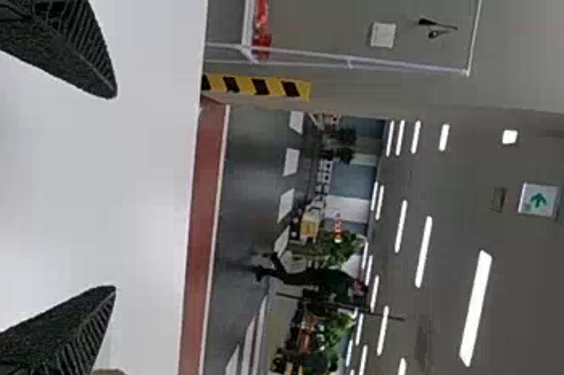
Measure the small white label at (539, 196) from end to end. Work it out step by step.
True size ≈ 23.4 cm
Edge pixels: (536, 215), (541, 185)
Apparent size = √((541 − 536)² + (215 − 185)²) = 30 px
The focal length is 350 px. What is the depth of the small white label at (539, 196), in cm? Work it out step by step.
Depth = focal length × true size / apparent size = 350 × 23.4 / 30 = 273.0 cm
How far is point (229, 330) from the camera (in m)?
4.174
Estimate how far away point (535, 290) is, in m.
2.847
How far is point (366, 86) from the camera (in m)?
1.987
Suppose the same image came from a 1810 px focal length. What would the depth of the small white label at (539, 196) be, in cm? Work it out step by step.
Depth = focal length × true size / apparent size = 1810 × 23.4 / 30 = 1411.8 cm
